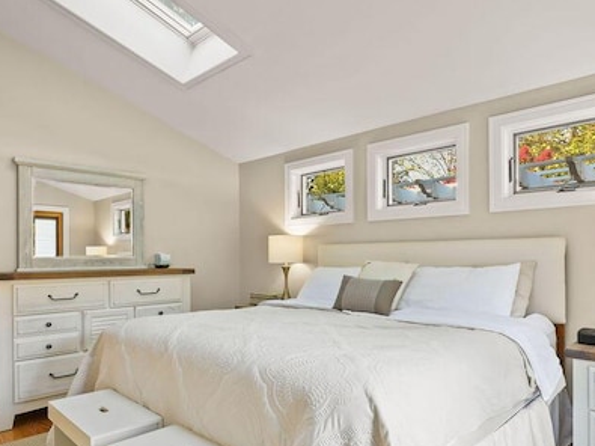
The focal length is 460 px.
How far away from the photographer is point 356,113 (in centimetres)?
355

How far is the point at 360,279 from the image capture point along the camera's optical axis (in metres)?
2.98

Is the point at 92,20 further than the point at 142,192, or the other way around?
the point at 142,192

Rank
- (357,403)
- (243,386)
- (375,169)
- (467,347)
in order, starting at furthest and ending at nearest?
(375,169), (467,347), (243,386), (357,403)

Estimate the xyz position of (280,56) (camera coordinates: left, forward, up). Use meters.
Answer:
(0.11, 3.08, 1.10)

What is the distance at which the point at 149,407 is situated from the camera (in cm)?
198

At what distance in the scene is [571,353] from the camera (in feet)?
7.46

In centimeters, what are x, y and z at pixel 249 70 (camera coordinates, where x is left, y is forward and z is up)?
(35, 331, 108)

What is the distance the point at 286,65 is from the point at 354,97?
547 mm

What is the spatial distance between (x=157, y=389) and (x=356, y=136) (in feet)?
8.66

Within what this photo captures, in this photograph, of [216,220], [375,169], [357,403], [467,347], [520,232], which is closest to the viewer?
[357,403]

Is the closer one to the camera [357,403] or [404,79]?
[357,403]

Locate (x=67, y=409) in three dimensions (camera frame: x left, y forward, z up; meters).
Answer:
(1.03, 1.95, -0.83)

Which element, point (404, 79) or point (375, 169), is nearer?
point (404, 79)

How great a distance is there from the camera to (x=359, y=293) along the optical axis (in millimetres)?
2894

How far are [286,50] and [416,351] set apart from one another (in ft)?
6.97

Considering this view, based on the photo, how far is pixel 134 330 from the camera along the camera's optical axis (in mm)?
2216

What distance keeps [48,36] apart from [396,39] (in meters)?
2.49

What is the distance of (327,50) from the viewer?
294 centimetres

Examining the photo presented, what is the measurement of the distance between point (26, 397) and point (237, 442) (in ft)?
7.15

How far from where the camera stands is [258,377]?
1540 millimetres

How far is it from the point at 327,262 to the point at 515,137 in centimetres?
169

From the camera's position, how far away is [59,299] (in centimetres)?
315
